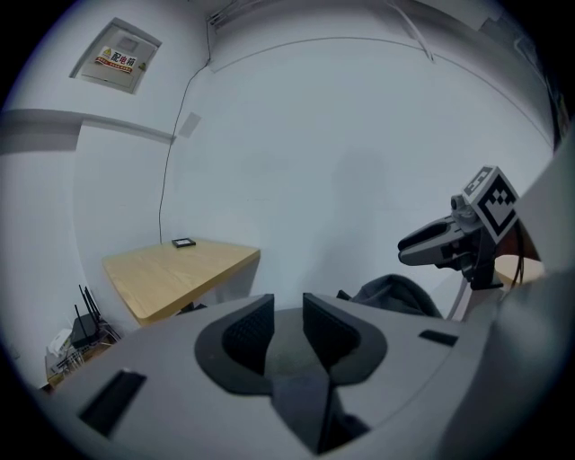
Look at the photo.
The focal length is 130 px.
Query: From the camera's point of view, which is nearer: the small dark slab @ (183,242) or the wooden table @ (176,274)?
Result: The wooden table
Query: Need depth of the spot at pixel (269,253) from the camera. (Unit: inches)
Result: 29.0in
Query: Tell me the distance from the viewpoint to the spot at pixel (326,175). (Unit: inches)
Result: 23.0in
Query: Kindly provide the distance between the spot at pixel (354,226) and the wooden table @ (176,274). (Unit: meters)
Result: 0.753m
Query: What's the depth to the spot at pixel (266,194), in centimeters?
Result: 68.0cm
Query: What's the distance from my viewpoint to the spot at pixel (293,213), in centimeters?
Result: 66.2cm
